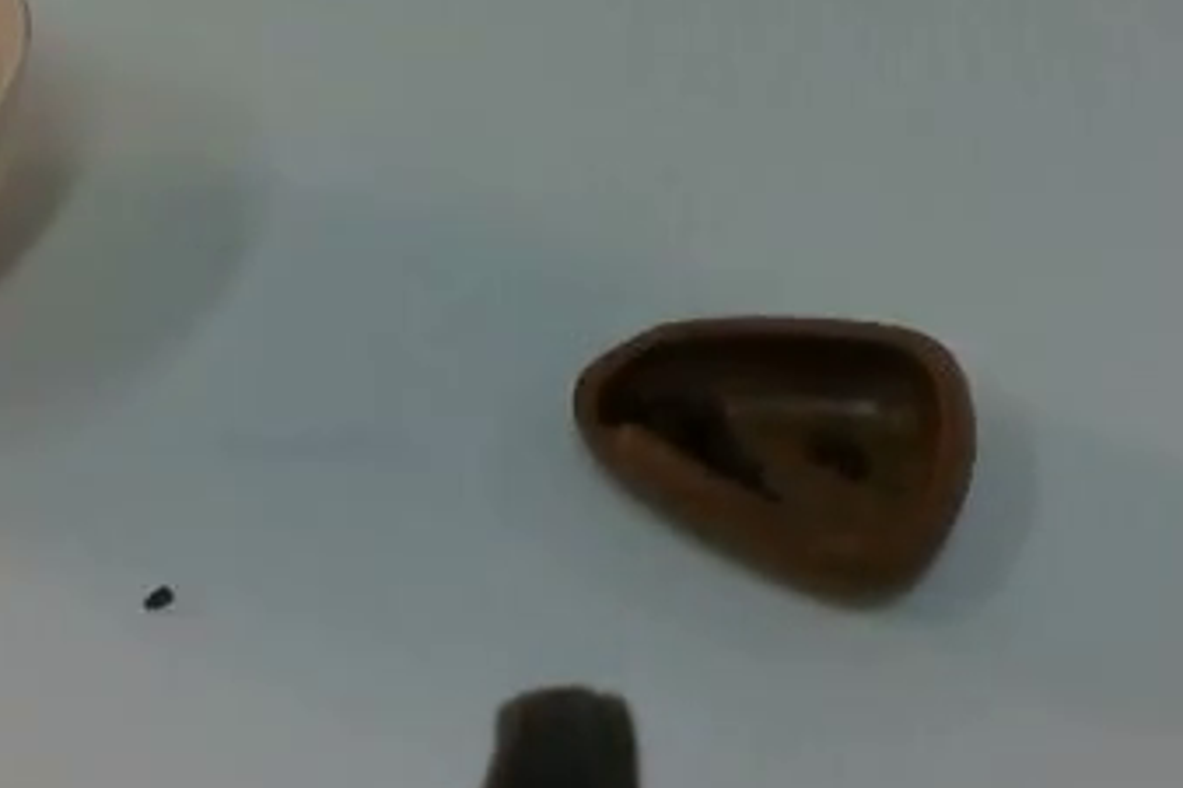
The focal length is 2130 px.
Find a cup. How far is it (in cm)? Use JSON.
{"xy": [778, 446], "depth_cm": 52.3}
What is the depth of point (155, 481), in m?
0.522
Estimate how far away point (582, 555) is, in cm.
50.5
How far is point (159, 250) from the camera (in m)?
0.578
